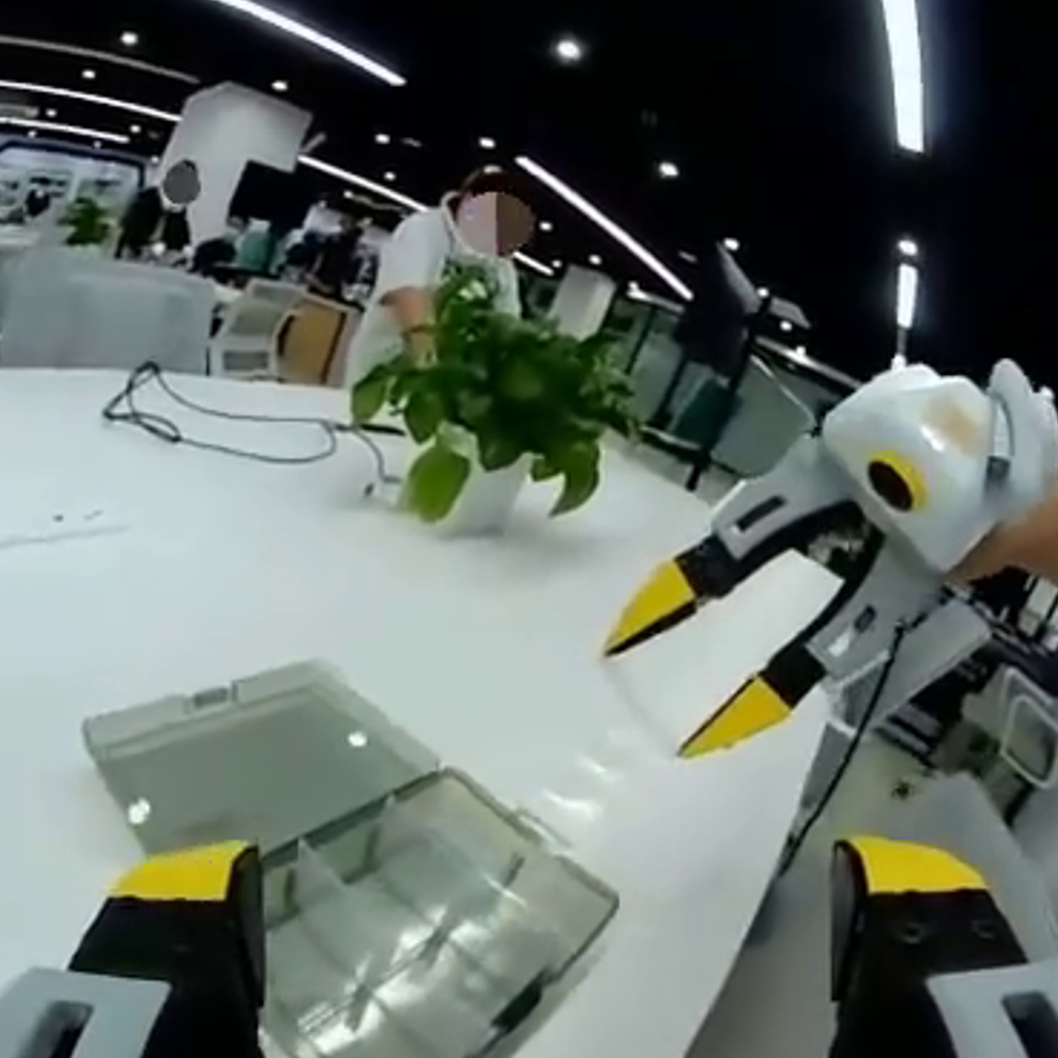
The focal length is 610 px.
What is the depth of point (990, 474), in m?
0.16
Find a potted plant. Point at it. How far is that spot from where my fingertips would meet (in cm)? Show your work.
Where the fingertips would meet: at (558, 867), depth ≈ 11.6 cm
Potted plant: at (506, 402), depth ≈ 65.2 cm
Ahead = object depth − fingertip depth = 65.2 − 11.6 = 53.6 cm
Right of the fingertips ≈ -4.3 cm
Down from the fingertips ≈ -26.1 cm
Straight-line distance = √(ahead² + right² + down²) = √(53.6² + (-4.3)² + (-26.1)²) = 59.8 cm
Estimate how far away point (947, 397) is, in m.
0.17
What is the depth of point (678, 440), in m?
1.99
